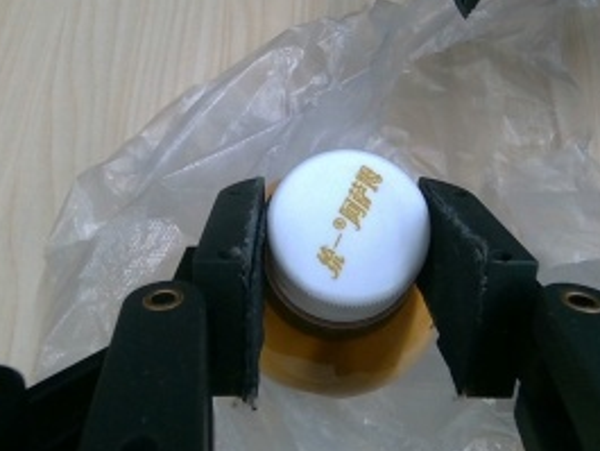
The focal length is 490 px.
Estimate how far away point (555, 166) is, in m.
0.265
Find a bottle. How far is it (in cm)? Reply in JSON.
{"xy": [349, 332], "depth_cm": 9.4}
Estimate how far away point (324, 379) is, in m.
0.098
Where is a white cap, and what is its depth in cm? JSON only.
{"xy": [336, 277], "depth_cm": 8.6}
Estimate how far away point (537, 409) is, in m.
0.069
